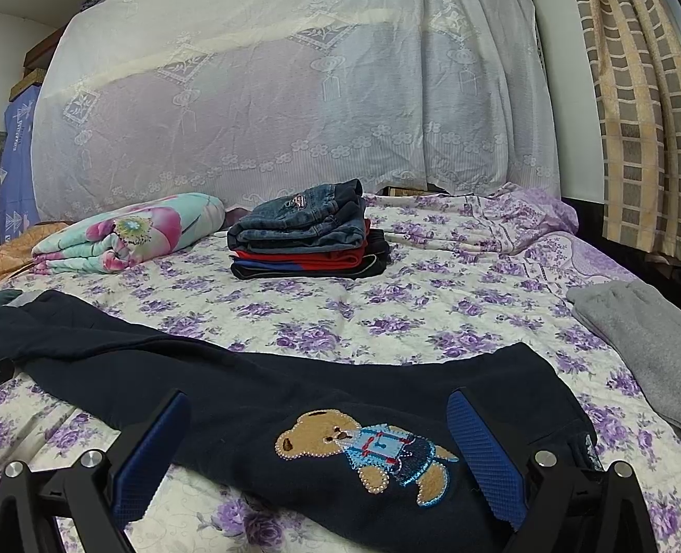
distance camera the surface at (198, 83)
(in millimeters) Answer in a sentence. The surface at (198, 83) has a depth from the camera of 783 millimeters.
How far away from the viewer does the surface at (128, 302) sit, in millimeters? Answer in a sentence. From the viewpoint of this photo, the surface at (128, 302) is 394 millimeters away.
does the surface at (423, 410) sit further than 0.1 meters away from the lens Yep.
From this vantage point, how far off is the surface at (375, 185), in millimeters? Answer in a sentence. The surface at (375, 185) appears at a camera distance of 808 millimeters.
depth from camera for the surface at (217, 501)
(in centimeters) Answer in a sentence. The z-distance from the camera to the surface at (217, 501) is 12.0 centimeters.
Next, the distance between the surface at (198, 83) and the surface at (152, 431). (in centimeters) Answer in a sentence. Measured point to point, the surface at (198, 83) and the surface at (152, 431) are 102.6 centimeters apart.
